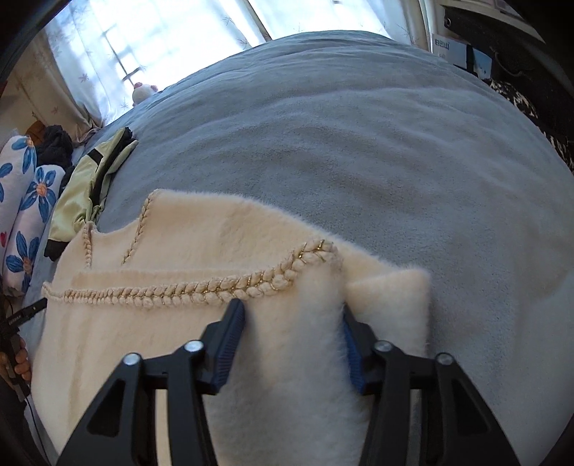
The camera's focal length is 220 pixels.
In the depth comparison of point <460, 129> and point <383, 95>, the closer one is point <460, 129>.
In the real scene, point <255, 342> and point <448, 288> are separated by twelve centimetres, point to point.
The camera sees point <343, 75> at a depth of twenty-eight centimetres.
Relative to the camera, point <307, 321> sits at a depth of eleven centimetres.
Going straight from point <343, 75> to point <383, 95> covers ten centimetres.
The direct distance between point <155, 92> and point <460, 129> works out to one hundred twenty-seven centimetres.
